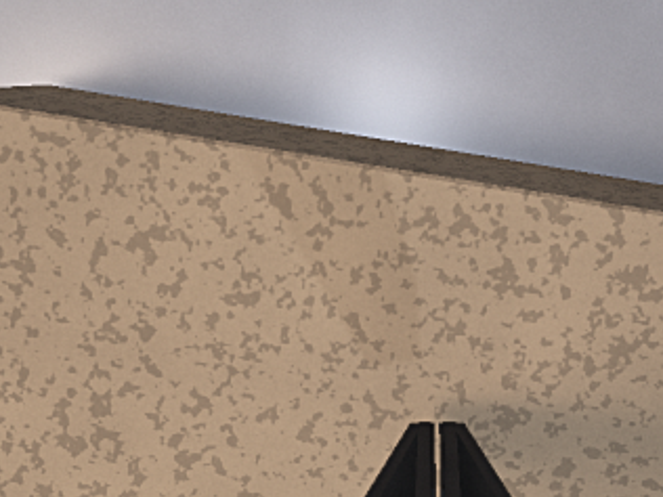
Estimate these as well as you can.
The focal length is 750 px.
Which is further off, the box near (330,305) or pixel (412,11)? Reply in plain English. My answer is pixel (412,11).
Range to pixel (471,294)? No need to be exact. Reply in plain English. Its depth is about 15 cm.
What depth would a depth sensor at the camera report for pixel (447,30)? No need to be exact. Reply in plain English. The depth is 19 cm.
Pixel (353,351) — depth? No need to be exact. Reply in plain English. The depth is 15 cm.
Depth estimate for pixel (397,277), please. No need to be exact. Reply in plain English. 15 cm.
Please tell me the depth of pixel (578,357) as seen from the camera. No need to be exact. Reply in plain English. 15 cm or so.
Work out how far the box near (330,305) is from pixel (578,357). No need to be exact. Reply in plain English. Roughly 5 cm in a straight line.
